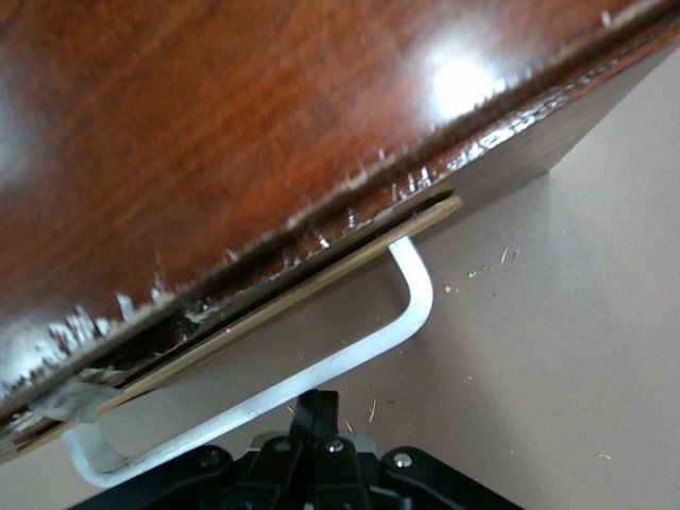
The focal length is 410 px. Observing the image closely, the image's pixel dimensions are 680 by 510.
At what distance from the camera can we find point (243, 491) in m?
0.091

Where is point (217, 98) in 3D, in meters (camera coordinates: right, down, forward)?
(-0.029, -0.037, 0.094)

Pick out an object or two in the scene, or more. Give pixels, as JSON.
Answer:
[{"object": "white handle", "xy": [361, 345]}]

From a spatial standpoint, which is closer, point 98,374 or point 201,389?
point 98,374

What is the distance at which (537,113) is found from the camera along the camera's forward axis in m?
0.083

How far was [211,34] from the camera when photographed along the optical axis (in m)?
0.094

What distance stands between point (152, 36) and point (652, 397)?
316mm

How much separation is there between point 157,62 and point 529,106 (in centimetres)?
8.5

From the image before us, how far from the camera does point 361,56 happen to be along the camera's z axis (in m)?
0.085

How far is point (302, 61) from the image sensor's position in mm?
89

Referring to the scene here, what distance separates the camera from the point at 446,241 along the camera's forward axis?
28.5 cm

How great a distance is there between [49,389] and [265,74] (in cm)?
10.5

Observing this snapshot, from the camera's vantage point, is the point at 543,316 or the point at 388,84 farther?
the point at 543,316

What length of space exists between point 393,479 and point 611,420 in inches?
8.94

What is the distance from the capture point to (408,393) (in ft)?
0.961

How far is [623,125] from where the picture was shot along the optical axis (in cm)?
25.6

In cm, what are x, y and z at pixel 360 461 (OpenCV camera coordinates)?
(0.5, 5.8, 11.7)

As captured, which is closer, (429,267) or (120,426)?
(429,267)
